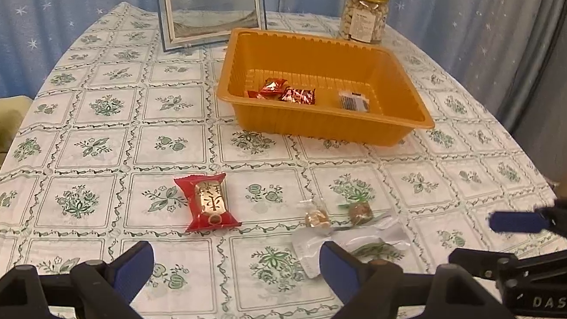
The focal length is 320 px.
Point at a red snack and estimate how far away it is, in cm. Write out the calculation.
Location: (203, 191)
Edge pixels: (201, 175), (213, 229)
Apparent size = √((213 - 201)² + (229 - 175)²) = 55 px
True size ≈ 5.2 cm
Distance = focal length · true size / apparent size = 320 · 5.2 / 55 = 30.3 cm
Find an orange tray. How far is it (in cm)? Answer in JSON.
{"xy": [323, 64], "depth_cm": 50.1}
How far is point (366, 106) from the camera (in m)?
0.43
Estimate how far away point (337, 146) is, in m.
0.40
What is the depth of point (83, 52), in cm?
55.7
